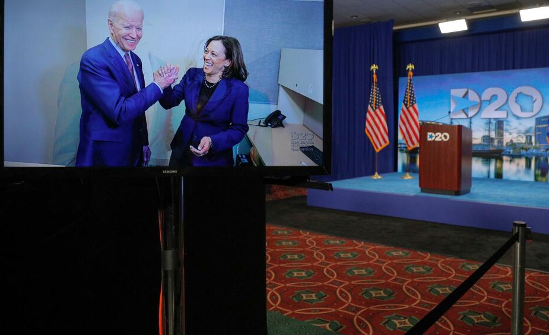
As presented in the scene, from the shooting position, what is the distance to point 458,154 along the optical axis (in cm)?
618

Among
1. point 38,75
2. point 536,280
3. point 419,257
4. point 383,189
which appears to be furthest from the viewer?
point 383,189

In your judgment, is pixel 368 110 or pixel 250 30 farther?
pixel 368 110

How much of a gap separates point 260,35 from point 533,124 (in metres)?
8.59

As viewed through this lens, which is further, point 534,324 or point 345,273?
point 345,273

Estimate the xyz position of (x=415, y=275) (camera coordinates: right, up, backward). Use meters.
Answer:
(1.22, -0.93, -3.96)

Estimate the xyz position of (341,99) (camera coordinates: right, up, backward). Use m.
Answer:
(1.57, 1.57, -10.93)

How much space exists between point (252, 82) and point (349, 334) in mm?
2213

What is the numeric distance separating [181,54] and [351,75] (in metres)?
10.0

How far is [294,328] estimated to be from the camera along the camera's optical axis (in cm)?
294

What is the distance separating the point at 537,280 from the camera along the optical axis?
3.71m

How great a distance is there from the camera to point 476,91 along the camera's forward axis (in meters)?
9.00

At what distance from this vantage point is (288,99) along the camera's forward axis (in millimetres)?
1069

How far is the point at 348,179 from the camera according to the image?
29.0ft

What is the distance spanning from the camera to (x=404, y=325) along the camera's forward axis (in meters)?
2.91

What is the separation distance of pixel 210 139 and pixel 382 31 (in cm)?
964

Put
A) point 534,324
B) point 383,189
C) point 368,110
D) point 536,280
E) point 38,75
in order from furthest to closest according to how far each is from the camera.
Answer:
point 368,110 → point 383,189 → point 536,280 → point 534,324 → point 38,75

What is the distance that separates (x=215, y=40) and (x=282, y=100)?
0.62 ft

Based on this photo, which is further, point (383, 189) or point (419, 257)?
point (383, 189)

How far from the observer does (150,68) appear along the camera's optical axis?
1048 millimetres

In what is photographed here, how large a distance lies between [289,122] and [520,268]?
55.4 inches

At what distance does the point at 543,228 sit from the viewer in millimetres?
5231

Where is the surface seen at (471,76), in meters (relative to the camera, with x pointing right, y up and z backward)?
(3.90, 1.80, -9.07)
